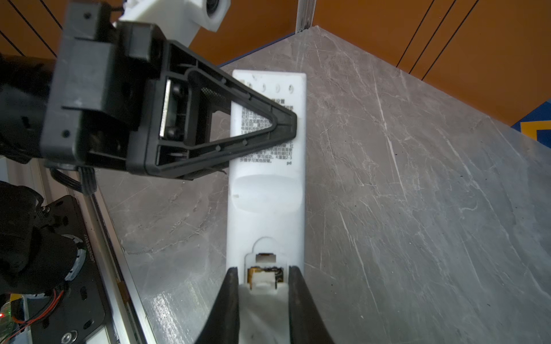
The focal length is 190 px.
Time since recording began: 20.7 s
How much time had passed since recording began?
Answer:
20.7 s
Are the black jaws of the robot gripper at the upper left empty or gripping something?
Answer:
Gripping something
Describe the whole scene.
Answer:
A black robotic gripper reaches in from the left and holds a long white object above a grey, marble-look surface. Another pair of dark fingers extends up from the bottom edge around the object's lower end. Orange panels are visible in the background, and there is dark equipment with some wires at the lower left.
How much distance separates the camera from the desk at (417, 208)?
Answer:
Approx. 31 cm.
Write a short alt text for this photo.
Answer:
Robot grippers around a long white object above a grey, marble-look surface.
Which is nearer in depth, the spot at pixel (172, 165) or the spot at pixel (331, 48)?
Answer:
The spot at pixel (172, 165).
